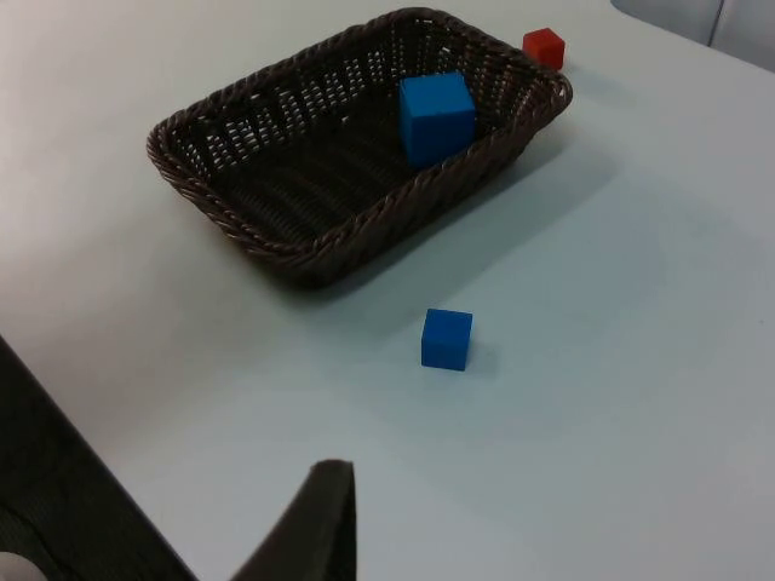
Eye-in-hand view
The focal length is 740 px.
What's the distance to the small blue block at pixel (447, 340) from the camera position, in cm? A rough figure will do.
46 cm
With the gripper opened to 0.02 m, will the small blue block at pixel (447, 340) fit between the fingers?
no
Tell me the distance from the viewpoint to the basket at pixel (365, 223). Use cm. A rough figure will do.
48 cm
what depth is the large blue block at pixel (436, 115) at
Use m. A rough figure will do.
0.55 m
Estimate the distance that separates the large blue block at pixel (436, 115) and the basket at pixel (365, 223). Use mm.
125 mm
